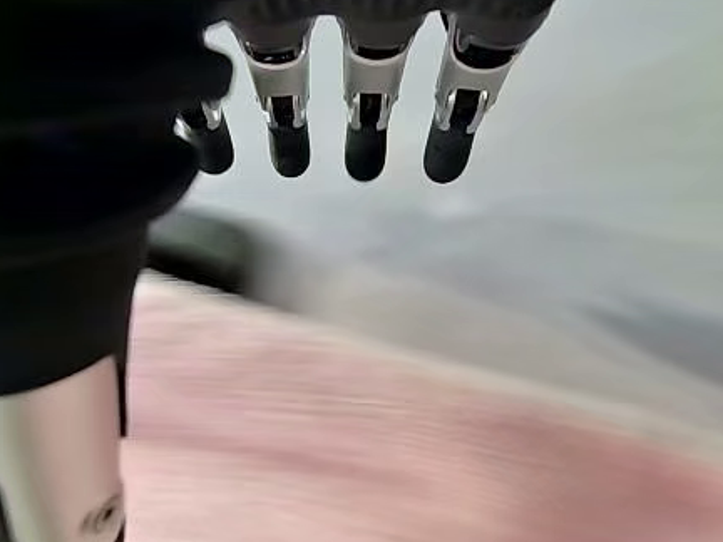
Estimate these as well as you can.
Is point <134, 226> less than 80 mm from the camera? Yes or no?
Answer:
Yes.
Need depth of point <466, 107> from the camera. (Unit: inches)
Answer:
5.9 in.
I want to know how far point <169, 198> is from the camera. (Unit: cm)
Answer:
6.1 cm.
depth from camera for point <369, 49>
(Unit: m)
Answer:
0.137 m.
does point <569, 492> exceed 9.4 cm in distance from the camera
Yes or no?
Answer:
Yes.
